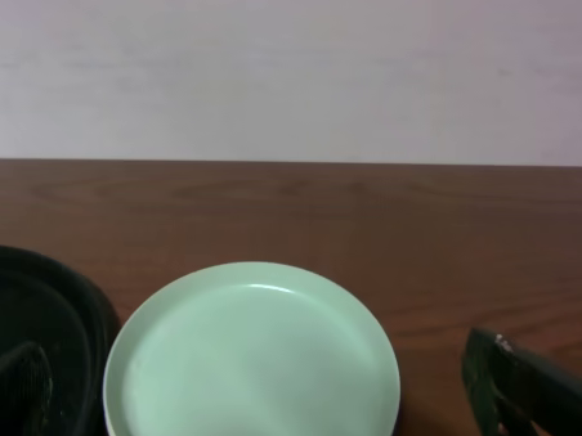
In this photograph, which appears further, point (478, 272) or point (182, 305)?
point (478, 272)

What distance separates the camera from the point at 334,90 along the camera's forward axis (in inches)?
21.69

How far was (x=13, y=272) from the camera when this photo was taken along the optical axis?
35.5 centimetres

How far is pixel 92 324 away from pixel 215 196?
0.240 metres

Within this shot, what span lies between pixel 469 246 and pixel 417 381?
19.1cm

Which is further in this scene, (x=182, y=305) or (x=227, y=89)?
(x=227, y=89)

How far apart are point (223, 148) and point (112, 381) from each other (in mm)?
393

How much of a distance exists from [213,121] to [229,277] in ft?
0.975

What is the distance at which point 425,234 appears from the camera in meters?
0.456

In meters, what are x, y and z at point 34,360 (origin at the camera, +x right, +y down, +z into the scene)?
(-0.055, 0.031, 0.084)

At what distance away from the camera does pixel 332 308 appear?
32.6 cm

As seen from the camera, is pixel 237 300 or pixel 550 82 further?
pixel 550 82

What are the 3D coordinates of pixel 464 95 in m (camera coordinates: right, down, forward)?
(0.219, -0.157, 0.559)

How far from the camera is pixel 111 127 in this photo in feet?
1.876

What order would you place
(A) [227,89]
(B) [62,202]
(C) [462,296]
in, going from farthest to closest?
(A) [227,89]
(B) [62,202]
(C) [462,296]

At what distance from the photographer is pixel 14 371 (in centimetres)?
7.7

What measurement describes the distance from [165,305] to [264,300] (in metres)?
0.079

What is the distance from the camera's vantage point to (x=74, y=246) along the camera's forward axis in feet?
1.342

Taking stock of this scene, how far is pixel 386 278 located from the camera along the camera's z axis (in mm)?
390

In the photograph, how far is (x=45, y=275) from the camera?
34.6cm

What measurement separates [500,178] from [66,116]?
600 millimetres

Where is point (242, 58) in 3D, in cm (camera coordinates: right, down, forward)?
(-6.2, -20.3, 52.6)

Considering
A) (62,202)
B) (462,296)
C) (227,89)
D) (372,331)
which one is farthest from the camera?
(227,89)
